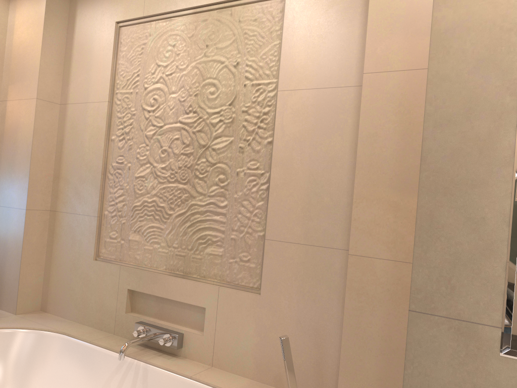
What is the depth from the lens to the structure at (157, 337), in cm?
207.4
